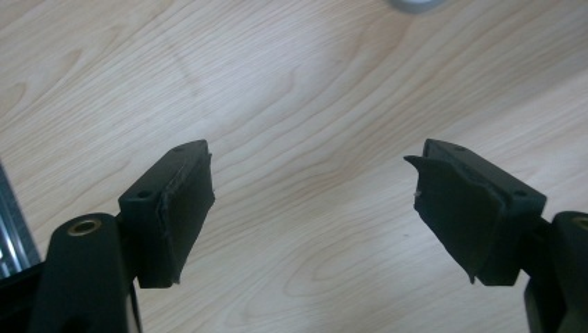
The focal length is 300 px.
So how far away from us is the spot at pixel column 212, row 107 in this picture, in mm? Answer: About 211 millimetres
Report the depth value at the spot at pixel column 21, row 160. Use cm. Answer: About 22.2 centimetres
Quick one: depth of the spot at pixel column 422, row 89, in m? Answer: About 0.198 metres
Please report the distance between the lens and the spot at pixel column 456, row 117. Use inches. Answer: About 7.6 inches
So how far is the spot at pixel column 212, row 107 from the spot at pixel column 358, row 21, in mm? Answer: About 117 millimetres
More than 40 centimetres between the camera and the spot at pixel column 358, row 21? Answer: No
